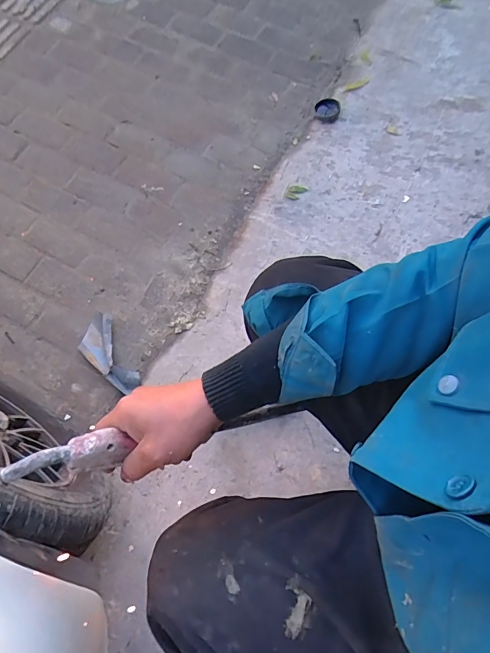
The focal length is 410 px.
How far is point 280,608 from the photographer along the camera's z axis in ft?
1.398

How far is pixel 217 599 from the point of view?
43.4 cm

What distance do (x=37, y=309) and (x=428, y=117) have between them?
1183 millimetres

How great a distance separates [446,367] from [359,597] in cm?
27.6

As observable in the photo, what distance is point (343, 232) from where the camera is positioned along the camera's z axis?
105.8 centimetres

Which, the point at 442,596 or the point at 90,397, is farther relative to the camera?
the point at 90,397

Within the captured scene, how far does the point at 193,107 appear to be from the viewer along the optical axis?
1.265 metres

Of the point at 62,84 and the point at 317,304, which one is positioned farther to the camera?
the point at 62,84

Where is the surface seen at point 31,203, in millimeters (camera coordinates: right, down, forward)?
(-613, -353, 1176)

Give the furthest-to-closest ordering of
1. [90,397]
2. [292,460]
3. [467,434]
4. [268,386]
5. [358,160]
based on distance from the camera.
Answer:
[358,160] > [90,397] > [292,460] > [268,386] > [467,434]

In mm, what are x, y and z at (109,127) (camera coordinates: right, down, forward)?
(-417, -611, 1263)

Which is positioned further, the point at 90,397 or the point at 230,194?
the point at 230,194

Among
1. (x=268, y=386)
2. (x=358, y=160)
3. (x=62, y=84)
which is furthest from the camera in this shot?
(x=62, y=84)

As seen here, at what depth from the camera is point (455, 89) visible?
1146mm

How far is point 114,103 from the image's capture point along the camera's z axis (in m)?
1.289

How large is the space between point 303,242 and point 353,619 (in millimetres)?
833

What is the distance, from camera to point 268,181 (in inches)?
46.07

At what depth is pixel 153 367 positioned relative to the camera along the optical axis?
1.008m

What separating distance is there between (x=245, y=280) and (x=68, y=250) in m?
0.498

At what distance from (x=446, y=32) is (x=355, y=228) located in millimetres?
724

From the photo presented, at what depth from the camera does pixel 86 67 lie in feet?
4.415

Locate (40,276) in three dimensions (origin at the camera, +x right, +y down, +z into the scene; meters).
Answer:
(-0.549, -0.135, 1.100)

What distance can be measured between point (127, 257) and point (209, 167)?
14.19 inches
